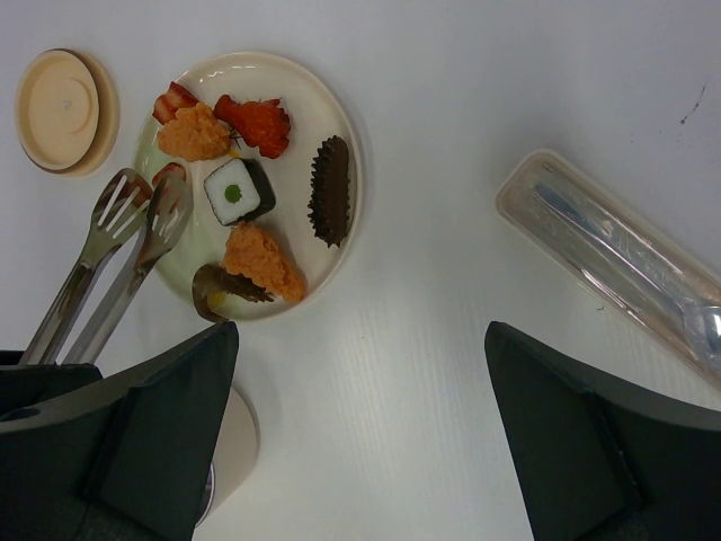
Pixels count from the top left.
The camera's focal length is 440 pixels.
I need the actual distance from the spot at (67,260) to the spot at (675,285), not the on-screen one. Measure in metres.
Approx. 0.507 metres

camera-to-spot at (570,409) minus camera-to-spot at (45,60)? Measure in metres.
Approx. -0.308 metres

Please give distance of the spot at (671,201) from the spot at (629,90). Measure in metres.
Approx. 0.072 metres

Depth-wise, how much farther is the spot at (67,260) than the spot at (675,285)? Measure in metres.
Approx. 0.161 metres

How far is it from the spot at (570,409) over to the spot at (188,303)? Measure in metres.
Approx. 0.343 metres

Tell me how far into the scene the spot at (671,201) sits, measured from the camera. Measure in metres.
Approx. 0.265 metres

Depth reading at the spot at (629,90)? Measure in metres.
Approx. 0.267 metres

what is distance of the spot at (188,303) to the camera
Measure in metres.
Approx. 0.373 metres

